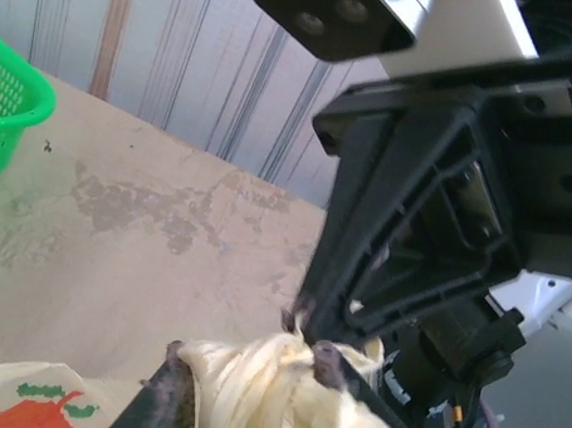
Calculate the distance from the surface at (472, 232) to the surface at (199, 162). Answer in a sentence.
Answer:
The vector from the surface at (472, 232) to the surface at (199, 162) has a length of 54.5 centimeters.
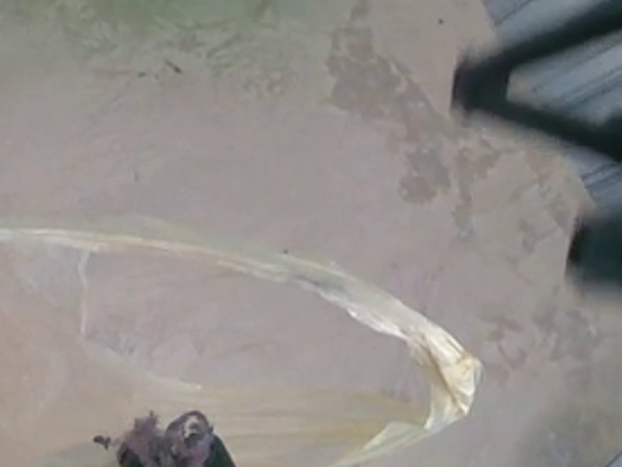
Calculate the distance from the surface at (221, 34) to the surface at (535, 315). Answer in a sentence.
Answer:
The vector from the surface at (221, 34) to the surface at (535, 315) has a length of 31.6 centimeters.
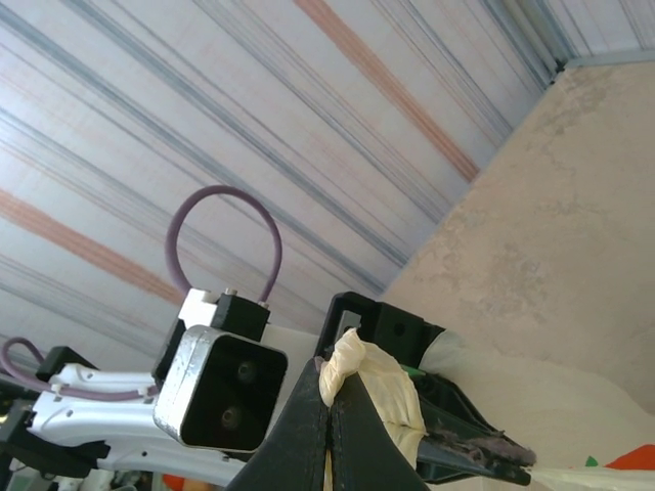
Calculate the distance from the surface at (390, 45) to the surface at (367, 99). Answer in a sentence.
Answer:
The vector from the surface at (390, 45) to the surface at (367, 99) has a length of 9.6 centimeters.
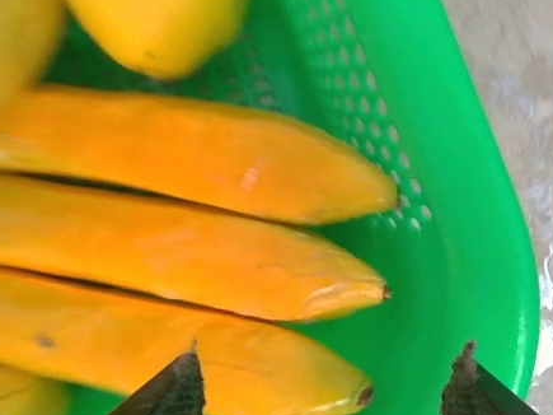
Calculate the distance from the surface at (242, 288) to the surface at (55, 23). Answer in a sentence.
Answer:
The vector from the surface at (242, 288) to the surface at (55, 23) has a length of 11.0 centimeters.
